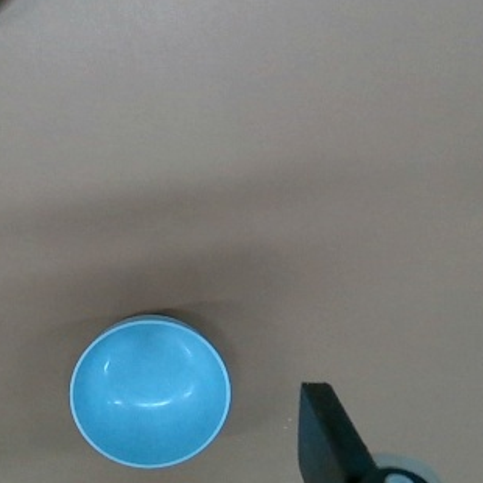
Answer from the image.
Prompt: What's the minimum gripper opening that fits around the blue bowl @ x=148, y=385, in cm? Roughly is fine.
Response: 13 centimeters

